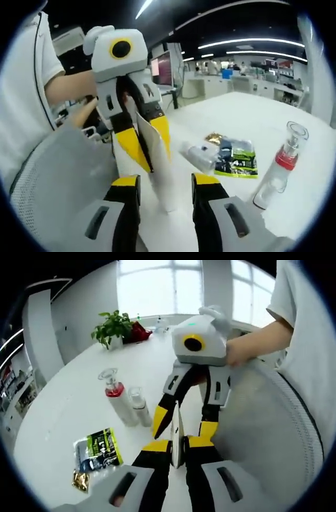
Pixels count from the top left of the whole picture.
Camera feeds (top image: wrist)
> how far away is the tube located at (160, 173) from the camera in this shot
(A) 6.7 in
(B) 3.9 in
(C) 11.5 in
B
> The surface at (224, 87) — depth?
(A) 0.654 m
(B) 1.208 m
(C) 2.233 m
C
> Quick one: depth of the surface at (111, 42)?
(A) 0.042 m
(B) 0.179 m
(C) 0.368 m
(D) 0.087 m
D
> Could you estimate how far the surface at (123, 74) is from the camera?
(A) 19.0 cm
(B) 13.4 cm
B
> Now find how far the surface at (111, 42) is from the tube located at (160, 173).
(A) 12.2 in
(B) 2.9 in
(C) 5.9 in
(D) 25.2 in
C
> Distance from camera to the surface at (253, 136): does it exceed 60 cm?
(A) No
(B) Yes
A
